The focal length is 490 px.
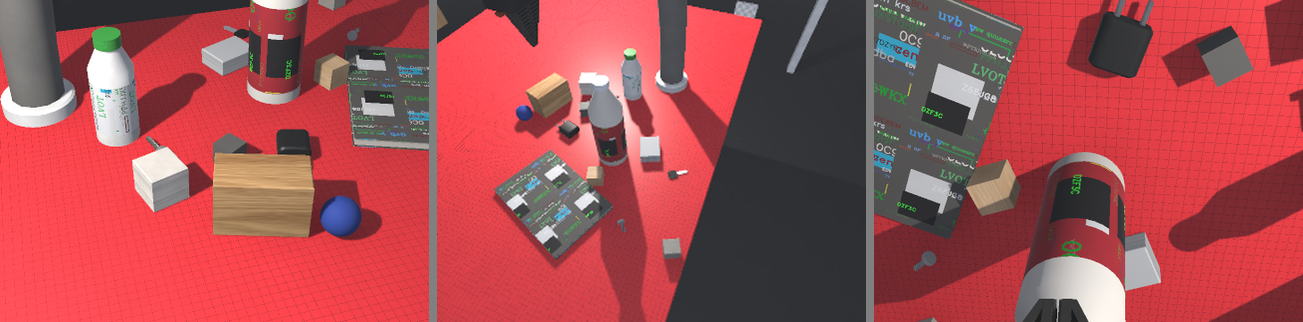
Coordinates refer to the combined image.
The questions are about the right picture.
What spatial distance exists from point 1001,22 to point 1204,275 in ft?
0.981

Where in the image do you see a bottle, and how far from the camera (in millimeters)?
[1080,240], 311 millimeters

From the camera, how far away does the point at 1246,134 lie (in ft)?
1.283

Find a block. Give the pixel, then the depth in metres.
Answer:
[1225,56], 0.333 metres

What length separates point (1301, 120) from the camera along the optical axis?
38.2 centimetres

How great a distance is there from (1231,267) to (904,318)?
0.354 metres

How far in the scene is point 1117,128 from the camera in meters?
0.395

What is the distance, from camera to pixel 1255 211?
1.406 ft

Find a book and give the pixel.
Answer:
(901, 104)

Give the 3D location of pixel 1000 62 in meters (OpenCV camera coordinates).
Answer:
(-0.066, -0.073, 0.360)

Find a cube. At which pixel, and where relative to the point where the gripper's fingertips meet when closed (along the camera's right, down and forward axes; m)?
[993,187], offset (-0.068, -0.022, 0.249)

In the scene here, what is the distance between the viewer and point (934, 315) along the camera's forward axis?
52.5 centimetres

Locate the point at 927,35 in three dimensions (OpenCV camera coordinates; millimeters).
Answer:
(-117, -92, 352)

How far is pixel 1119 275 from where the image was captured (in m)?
0.307

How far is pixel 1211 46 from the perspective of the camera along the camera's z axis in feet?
1.108

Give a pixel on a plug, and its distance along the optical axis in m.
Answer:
(1121, 42), 0.337 m

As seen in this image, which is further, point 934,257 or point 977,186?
point 934,257

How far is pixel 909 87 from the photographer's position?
0.374 meters

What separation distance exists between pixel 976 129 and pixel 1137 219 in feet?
0.539

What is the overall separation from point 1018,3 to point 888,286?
13.11 inches
